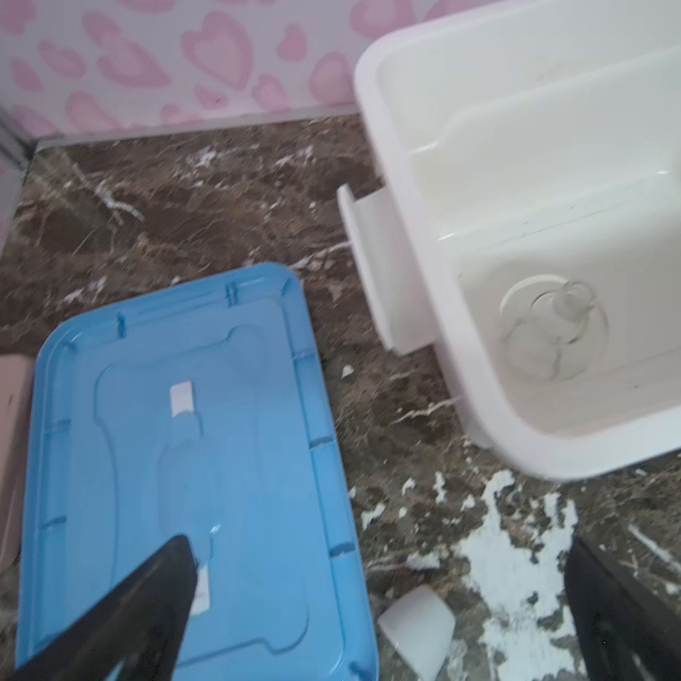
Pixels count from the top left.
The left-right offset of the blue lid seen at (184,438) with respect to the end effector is 16 cm to the left.
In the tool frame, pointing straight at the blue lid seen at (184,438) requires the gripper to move down.
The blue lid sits 32 cm from the camera.
